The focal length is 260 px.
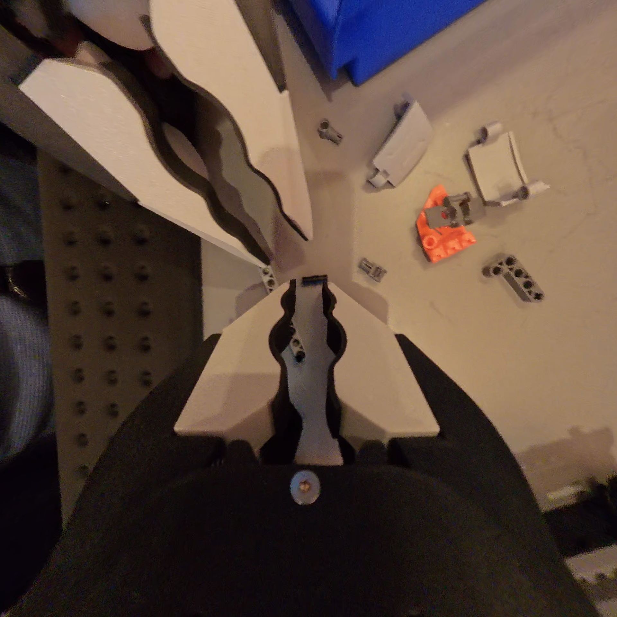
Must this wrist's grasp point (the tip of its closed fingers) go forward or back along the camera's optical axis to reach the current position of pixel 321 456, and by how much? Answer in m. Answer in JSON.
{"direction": "forward", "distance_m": 0.019}

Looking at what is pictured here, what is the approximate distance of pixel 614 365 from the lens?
0.147 m

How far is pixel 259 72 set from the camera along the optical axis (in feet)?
0.277

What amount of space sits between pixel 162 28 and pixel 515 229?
0.594 feet

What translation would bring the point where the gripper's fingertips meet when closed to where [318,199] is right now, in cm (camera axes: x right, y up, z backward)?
(0.6, 5.3, -0.9)

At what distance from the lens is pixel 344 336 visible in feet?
0.305

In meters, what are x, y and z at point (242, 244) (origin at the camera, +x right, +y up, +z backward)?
(-0.032, 0.032, -0.127)

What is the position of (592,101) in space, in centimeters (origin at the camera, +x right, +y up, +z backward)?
(15.4, 11.2, -14.0)

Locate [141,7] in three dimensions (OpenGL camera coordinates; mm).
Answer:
(-56, 100, -86)

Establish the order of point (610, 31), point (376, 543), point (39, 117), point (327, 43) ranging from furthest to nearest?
point (610, 31) > point (327, 43) > point (39, 117) > point (376, 543)

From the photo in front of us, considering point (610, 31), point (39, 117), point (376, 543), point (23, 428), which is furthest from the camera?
point (23, 428)

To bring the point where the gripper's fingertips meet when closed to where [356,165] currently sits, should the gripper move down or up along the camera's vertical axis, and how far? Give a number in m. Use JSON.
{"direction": "up", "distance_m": 0.072}

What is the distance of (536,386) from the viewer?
0.153 meters

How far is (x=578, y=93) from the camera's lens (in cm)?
14.1

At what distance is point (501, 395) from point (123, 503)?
7.29 inches

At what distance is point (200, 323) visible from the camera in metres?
0.170

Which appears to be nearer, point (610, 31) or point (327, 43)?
point (327, 43)

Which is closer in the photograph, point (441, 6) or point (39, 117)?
point (39, 117)

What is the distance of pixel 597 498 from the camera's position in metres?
0.150

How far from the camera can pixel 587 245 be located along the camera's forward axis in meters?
0.145

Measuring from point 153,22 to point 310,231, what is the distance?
3.43 inches

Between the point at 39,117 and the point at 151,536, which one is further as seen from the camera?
the point at 39,117

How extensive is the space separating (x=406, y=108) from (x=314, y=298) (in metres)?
0.117

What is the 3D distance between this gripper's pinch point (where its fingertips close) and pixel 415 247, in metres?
0.068

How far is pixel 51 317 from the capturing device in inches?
6.50

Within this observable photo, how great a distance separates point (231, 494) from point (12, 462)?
27.0cm

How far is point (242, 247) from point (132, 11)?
85 mm
